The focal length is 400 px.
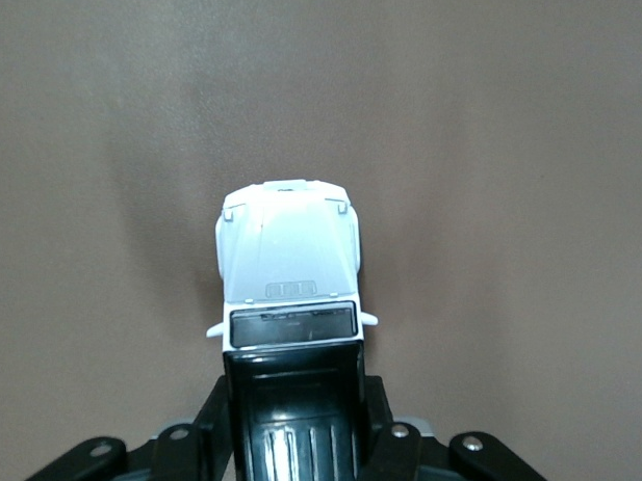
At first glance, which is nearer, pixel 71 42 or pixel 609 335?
pixel 71 42

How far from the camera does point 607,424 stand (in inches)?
7.53

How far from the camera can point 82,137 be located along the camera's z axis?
161 mm

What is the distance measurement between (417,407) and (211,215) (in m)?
0.125

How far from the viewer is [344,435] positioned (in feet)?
0.418

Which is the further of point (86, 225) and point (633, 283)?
point (633, 283)

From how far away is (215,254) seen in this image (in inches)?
6.64

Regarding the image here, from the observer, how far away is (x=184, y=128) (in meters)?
0.163

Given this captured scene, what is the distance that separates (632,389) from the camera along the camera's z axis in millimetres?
191

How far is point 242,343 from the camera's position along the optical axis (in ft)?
0.415

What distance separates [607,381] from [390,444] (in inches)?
5.70

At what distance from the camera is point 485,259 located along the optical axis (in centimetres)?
17.9

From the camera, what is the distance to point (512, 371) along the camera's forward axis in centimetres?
18.5

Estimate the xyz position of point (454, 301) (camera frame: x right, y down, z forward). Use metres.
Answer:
(0.060, 0.028, 0.179)

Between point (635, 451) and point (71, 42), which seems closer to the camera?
point (71, 42)

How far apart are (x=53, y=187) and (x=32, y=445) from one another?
10.8cm

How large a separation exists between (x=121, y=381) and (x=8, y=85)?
126mm

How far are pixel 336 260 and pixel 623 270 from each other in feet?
0.476

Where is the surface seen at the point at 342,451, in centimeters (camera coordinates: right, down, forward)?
(0.7, 6.7, 12.7)

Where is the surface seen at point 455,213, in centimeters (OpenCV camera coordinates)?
(5.9, -1.2, 17.6)

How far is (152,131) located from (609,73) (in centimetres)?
19.8
